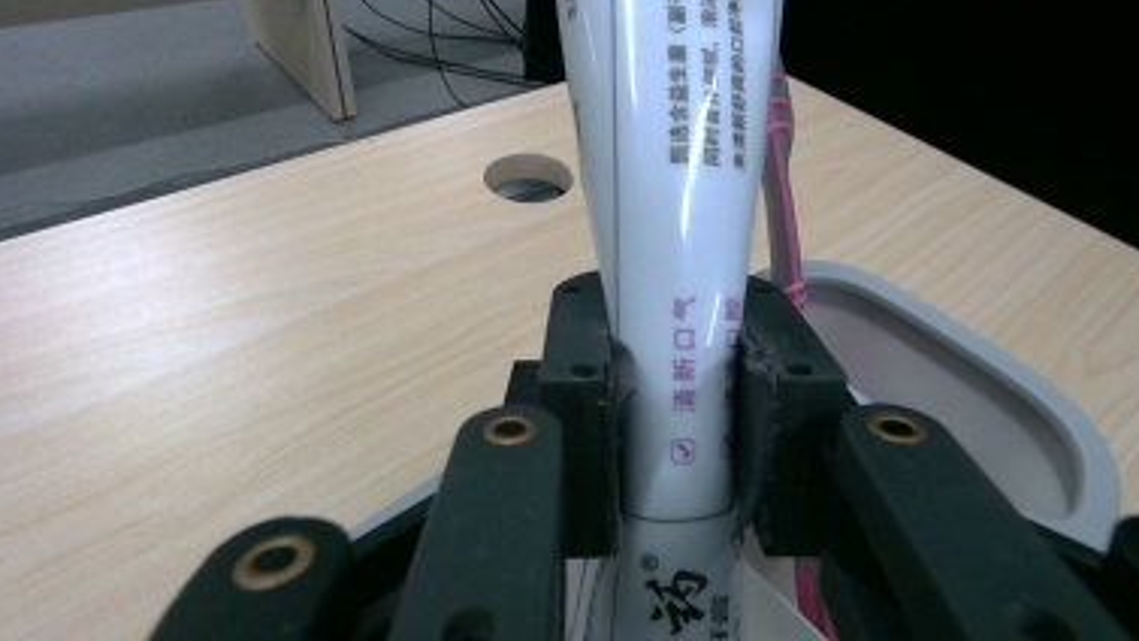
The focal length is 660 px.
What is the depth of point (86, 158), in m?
1.415
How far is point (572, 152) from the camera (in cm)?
39.7
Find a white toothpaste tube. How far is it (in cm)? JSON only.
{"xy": [672, 188], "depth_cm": 8.5}
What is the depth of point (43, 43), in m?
1.770
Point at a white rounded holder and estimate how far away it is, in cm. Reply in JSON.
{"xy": [1013, 415], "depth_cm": 13.2}
